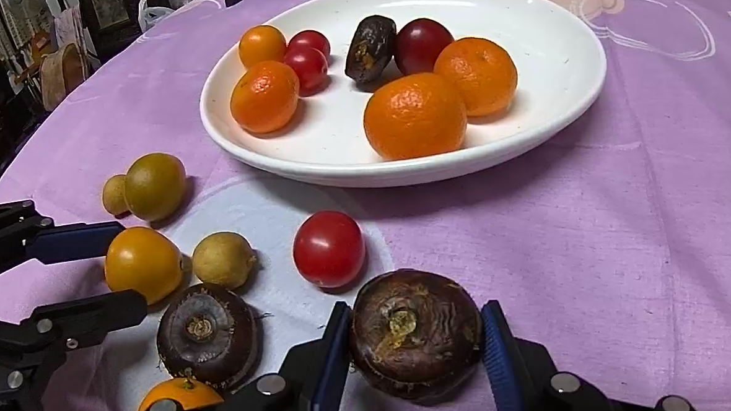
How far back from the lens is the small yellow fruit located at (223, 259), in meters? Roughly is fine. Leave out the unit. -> 0.14
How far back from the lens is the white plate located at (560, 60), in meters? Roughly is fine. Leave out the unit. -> 0.23
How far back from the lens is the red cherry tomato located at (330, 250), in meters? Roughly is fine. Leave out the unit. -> 0.14
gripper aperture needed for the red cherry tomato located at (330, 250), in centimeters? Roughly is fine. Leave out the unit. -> 3
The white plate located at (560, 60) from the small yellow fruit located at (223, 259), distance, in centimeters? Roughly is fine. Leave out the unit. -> 23
